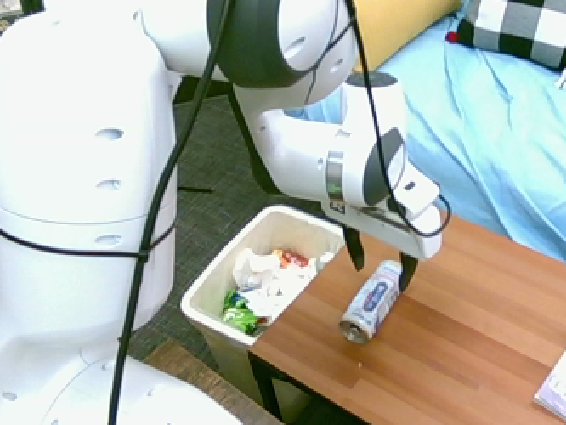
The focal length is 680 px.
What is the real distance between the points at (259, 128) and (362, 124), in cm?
13.1
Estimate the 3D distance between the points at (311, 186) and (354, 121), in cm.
9.3
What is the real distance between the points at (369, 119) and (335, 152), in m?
0.06
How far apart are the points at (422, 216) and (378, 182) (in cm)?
13.9
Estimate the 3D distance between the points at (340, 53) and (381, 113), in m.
0.24
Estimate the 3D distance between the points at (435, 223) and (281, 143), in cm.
25.4
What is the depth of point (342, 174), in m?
0.80
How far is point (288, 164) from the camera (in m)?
0.81
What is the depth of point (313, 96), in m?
0.63
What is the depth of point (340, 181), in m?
0.80
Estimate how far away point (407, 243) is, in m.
0.96
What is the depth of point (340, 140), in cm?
80.3
